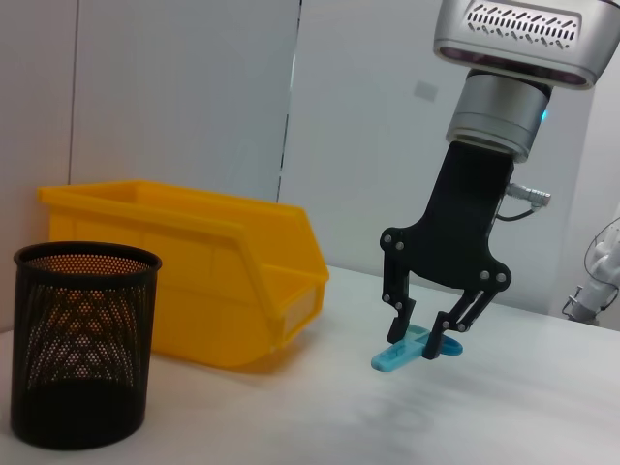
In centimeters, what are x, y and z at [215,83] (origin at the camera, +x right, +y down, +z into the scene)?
(-10.4, -17.9, 70.0)

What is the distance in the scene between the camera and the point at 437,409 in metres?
0.452

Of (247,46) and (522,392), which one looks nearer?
(522,392)

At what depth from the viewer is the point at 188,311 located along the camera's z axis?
1.517ft

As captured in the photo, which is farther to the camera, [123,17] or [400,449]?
[123,17]

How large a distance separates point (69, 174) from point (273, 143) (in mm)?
380

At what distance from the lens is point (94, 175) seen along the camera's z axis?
1.818 feet

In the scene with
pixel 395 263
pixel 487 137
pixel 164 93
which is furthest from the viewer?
pixel 164 93

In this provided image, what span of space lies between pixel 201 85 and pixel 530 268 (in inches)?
18.96

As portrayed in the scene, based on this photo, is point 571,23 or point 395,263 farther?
point 395,263

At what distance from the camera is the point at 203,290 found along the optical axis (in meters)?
0.453

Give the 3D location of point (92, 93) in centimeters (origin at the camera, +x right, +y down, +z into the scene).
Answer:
(-18.9, -12.7, 53.3)

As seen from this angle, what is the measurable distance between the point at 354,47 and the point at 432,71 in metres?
0.115

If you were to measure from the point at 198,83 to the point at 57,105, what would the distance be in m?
0.200

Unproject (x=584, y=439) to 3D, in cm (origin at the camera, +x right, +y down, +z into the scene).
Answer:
(20.6, 15.0, 43.6)

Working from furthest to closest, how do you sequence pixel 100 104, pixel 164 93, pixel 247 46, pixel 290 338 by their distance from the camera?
pixel 247 46
pixel 164 93
pixel 100 104
pixel 290 338

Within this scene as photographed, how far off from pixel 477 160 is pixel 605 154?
2.221 metres

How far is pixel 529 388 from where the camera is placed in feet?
1.693

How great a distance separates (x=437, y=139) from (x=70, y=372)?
0.599 meters

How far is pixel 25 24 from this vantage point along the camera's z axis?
0.458 metres

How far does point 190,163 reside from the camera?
0.686 metres

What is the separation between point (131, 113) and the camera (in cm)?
58.3

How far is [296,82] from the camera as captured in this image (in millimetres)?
861
